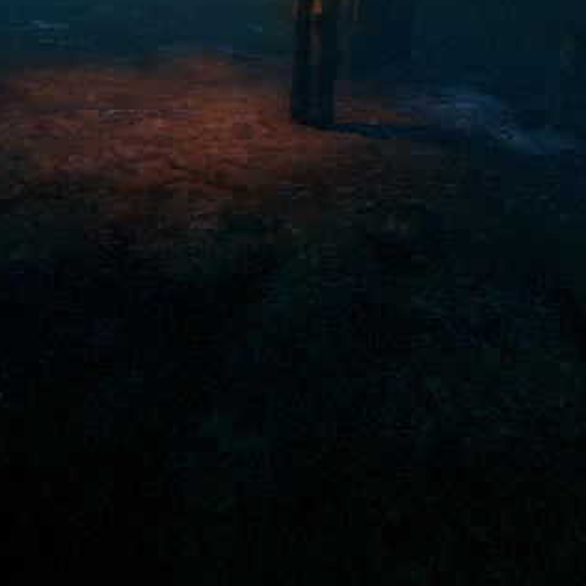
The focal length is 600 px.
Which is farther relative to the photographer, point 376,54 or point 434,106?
point 376,54

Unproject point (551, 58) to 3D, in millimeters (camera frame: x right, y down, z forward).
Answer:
(4750, -4328, 10111)

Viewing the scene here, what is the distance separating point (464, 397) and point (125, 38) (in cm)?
1022

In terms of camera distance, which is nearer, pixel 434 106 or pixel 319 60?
pixel 319 60

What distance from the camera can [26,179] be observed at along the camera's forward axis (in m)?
5.57

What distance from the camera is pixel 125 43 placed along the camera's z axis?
424 inches

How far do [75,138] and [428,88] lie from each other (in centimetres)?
587

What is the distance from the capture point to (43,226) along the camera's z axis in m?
4.90

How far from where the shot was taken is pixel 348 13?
30.7ft

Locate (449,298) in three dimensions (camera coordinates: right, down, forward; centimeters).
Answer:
(111, 2, 415)

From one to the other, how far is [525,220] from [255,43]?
8228mm

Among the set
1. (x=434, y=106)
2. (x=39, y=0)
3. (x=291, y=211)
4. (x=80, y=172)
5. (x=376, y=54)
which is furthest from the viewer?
(x=39, y=0)

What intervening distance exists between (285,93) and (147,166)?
11.3 feet

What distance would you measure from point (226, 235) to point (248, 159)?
65.3 inches

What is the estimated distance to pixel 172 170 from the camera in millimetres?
5941

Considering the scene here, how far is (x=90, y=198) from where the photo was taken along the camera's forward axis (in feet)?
17.6

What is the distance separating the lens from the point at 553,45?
1012 centimetres

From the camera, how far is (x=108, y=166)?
591 centimetres

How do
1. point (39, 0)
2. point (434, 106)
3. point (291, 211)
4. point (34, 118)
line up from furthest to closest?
point (39, 0) → point (434, 106) → point (34, 118) → point (291, 211)

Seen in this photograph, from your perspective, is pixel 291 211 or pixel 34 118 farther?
pixel 34 118

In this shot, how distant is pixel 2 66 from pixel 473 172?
6748 millimetres

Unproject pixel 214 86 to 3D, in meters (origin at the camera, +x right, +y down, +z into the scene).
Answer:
(-1.13, -3.06, 8.59)

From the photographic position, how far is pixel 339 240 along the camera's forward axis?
15.8 ft
